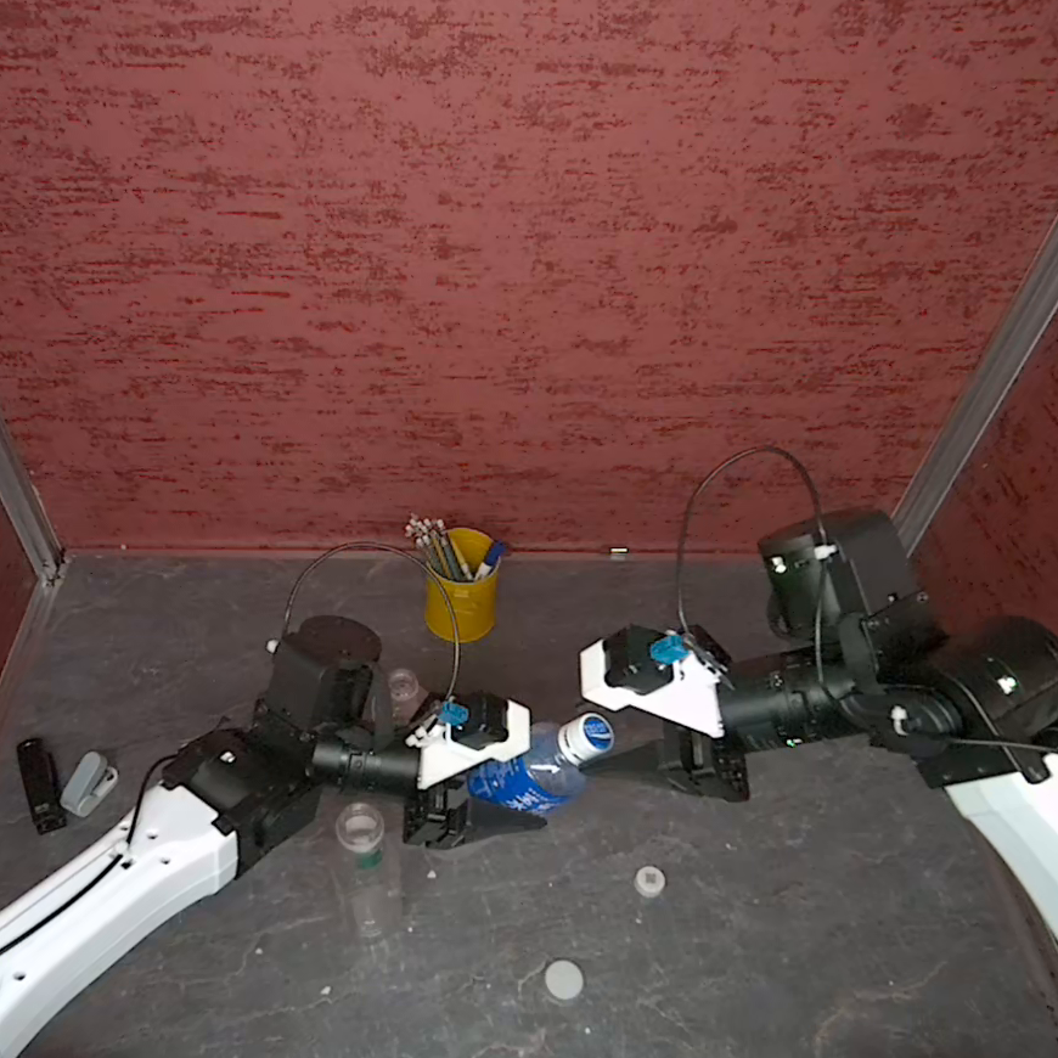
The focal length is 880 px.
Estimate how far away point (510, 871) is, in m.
0.943
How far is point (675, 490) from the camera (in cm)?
118.6
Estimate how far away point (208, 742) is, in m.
0.576
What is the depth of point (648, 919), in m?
0.910
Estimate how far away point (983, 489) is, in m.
1.073
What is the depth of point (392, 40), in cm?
77.4
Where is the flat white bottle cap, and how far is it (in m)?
(564, 979), 0.868 m
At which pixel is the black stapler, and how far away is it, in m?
(40, 777), 0.971 m
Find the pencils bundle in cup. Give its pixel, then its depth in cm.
(435, 541), 101.6 cm
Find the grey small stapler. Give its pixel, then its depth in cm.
(94, 781), 97.1 cm
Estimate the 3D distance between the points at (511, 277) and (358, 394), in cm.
23.0
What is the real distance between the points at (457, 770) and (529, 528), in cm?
69.1
